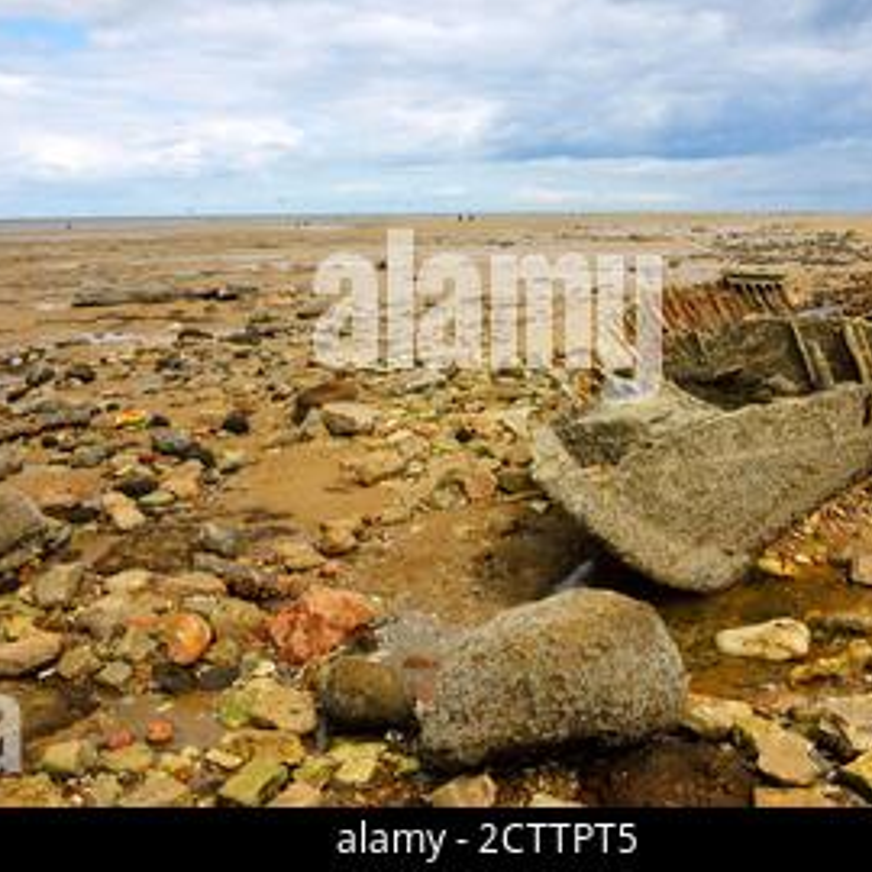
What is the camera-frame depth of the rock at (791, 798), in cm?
403.5
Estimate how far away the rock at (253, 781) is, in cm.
420.7
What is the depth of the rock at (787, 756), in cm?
427.7
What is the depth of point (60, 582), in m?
6.18
